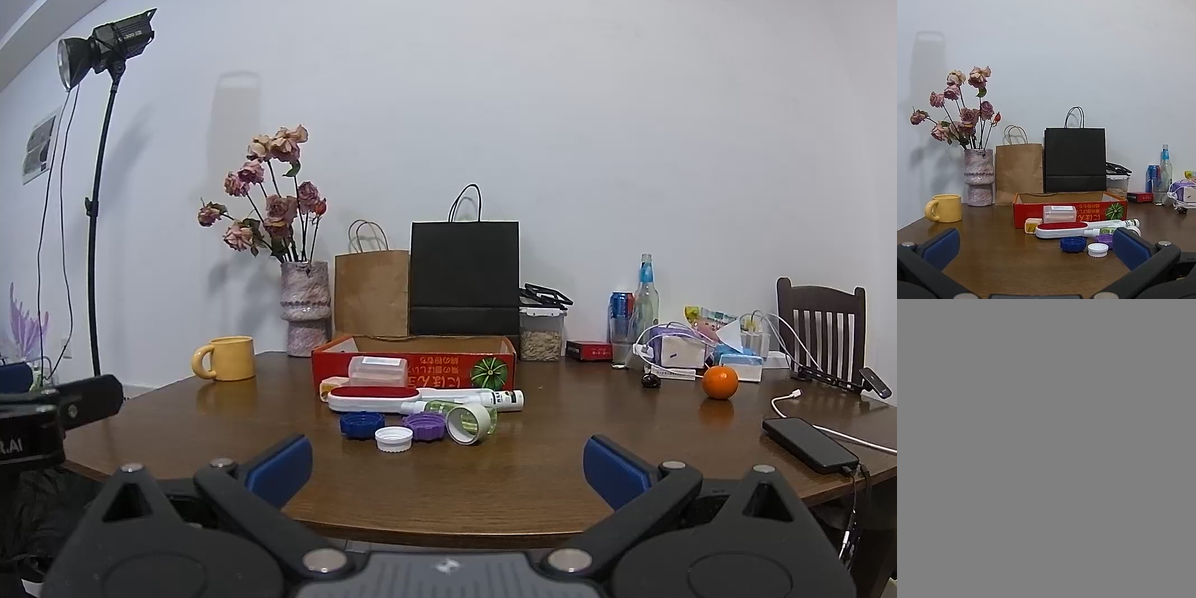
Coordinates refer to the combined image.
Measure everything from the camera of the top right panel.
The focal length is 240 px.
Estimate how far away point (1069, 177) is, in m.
0.977
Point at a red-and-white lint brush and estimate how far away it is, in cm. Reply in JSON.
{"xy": [1064, 230], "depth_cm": 54.9}
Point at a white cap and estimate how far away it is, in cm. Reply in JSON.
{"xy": [1097, 249], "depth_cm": 43.4}
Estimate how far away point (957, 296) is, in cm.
6.0
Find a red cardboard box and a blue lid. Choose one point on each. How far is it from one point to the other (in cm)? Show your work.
Red cardboard box: at (1028, 211), depth ≈ 64.0 cm
Blue lid: at (1073, 244), depth ≈ 46.1 cm
Offset in the image plane ≈ 10.2 cm
Depth offset = 64.0 - 46.1 = 17.9 cm
Total distance = √(offset in the image plane² + depth offset²) = √(10.2² + 17.9²) = 20.6 cm
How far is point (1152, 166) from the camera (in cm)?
105.3
